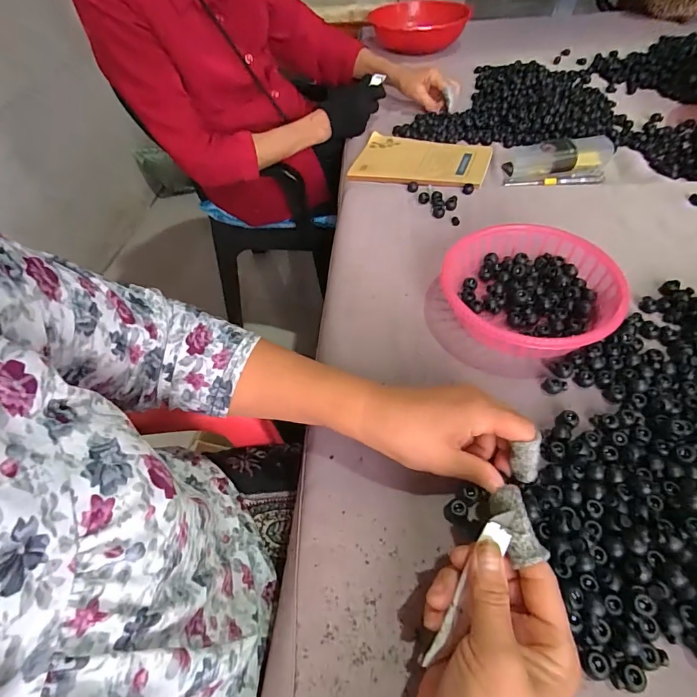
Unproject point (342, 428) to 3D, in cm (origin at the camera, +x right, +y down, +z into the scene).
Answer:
(-0.5, 6.2, 32.3)

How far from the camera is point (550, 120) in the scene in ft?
2.379

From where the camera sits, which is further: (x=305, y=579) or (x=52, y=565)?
(x=305, y=579)

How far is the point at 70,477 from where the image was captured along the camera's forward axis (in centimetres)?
20.5

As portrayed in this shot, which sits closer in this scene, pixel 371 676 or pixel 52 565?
pixel 52 565

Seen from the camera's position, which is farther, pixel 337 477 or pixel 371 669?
pixel 337 477

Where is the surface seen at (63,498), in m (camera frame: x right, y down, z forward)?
(-0.135, 0.071, 0.197)

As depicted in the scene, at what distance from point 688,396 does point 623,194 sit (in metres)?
0.339

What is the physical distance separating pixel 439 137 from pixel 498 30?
2.341 feet

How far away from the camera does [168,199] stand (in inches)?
68.29

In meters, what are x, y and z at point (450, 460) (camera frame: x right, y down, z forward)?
(0.074, 0.081, 0.303)

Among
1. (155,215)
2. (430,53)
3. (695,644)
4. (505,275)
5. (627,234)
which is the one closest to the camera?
(695,644)

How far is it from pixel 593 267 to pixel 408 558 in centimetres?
35.2

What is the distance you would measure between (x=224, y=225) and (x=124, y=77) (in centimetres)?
34.6

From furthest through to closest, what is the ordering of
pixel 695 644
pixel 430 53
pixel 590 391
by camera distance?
pixel 430 53, pixel 590 391, pixel 695 644

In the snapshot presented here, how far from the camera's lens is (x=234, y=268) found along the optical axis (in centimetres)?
107.9

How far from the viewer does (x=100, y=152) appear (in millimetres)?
1576

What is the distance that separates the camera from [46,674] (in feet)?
0.553

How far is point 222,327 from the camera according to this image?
1.193ft

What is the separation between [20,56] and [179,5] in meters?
1.008

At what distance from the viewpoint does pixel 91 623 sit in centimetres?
18.7

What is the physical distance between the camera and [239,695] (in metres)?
0.276

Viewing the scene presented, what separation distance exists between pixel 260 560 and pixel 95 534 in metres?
0.202
